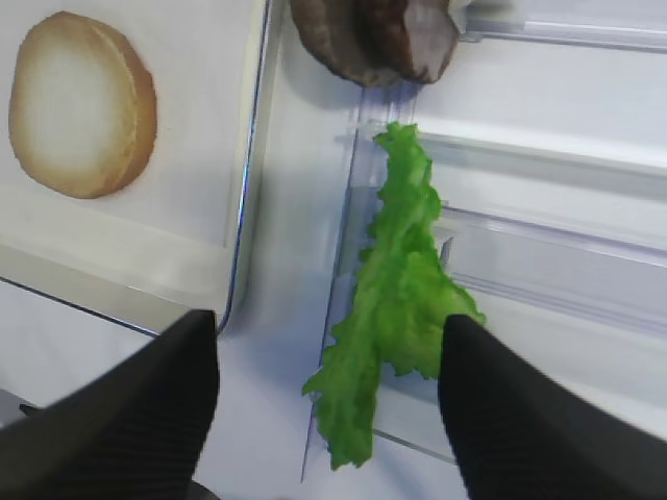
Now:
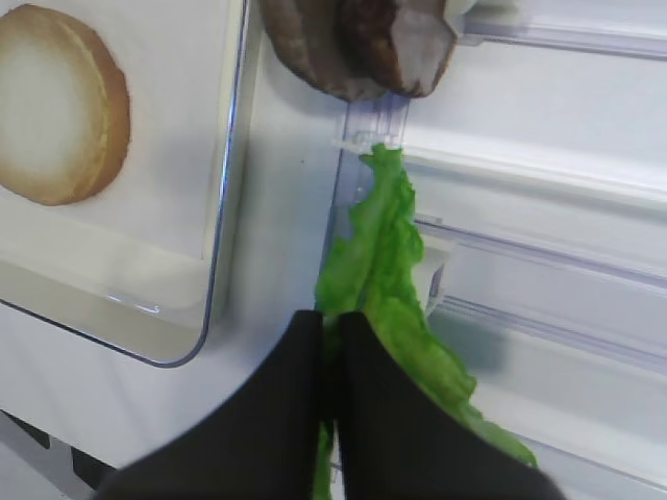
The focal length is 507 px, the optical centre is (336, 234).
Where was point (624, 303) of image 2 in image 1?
[618, 274]
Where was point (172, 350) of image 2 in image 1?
hidden
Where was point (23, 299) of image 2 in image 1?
[52, 288]
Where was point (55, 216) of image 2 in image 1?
[84, 210]
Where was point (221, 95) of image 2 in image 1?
[242, 92]
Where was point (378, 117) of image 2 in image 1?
[388, 108]
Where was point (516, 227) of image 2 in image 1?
[517, 207]
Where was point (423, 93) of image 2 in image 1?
[431, 79]
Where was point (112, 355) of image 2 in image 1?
[135, 342]
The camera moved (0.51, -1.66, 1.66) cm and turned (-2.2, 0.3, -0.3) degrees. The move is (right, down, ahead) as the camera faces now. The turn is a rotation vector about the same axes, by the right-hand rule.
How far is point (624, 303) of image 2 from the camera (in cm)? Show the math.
Match in image 1: (618, 274)
Lens distortion: small
Corrected for the turn = (618, 274) rotated by (2.2, -0.3, 0.3) degrees = (614, 256)
Parallax in y = 256 - 303 = -47 px
Pixels from centre = 256 - 234 = 22 px
Depth = (focal length * move down - pixels from centre * move ahead) / parallax = (507 * (-1.66) - 22 * 1.66) / (-47) = (-841.62 - 36.52) / (-47) = -878.14 / (-47) = 18.7 cm
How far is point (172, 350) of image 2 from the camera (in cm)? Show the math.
Match in image 1: hidden, so can't triangulate
Depth: about 24.9 cm
